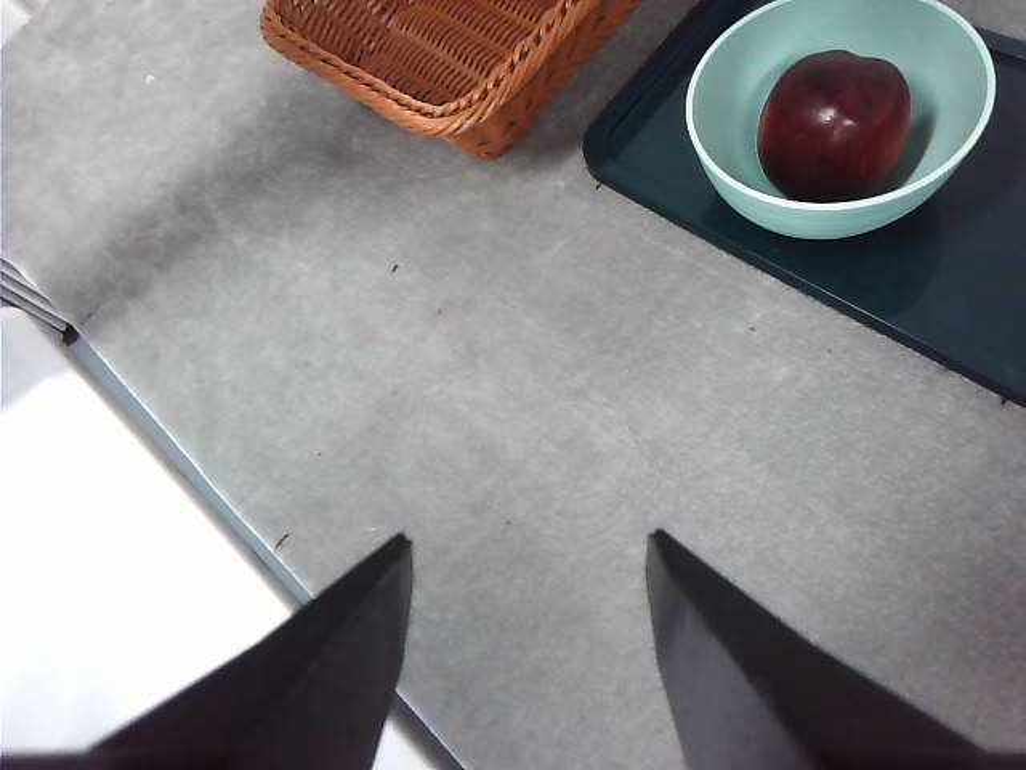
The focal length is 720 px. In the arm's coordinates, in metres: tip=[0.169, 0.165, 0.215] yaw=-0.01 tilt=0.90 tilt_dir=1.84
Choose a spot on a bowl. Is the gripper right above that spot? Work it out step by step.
Bowl: pixel (722, 146)
Going straight down, the gripper lands at: (680, 676)
Gap right in the image: about 0.045 m
Gap up in the image: about 0.228 m
Image right, in the arm's axes = (cos(yaw), sin(yaw)) = (cos(-0.01), sin(-0.01)) = (1.000, -0.010)
Image up, in the arm's axes = (-sin(yaw), cos(yaw)) = (0.010, 1.000)
Move = gap right * image right + gap up * image up = 0.045 * (1.000, -0.010) + 0.228 * (0.010, 1.000) = (0.047, 0.228) m
Goal = tip + move = (0.169, 0.165) + (0.047, 0.228) = (0.216, 0.393) m
Distance to move = sqrt(0.047^2 + 0.228^2) = 0.233 m
Lined up (within 0.02 m)? 0.233 >= 0.02, so no
